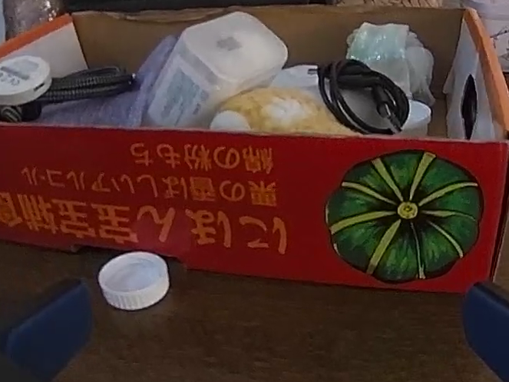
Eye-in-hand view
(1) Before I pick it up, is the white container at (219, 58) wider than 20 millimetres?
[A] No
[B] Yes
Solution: B
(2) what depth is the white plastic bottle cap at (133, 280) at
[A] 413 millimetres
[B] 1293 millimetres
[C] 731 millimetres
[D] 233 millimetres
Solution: D
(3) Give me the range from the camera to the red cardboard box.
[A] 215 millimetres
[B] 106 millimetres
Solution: A
